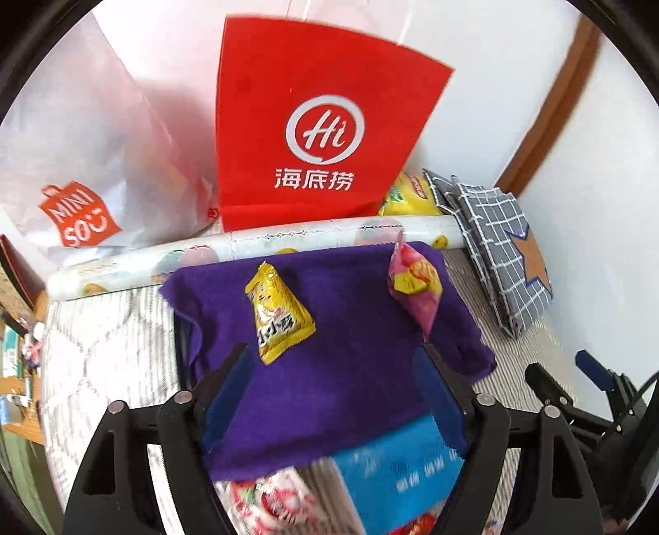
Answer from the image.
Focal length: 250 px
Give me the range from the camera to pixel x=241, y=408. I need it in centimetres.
20.5 cm

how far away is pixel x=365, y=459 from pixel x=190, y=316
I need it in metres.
0.201 m

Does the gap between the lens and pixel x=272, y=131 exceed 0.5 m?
No

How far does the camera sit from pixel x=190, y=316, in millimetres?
215 mm

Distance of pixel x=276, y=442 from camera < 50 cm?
Yes

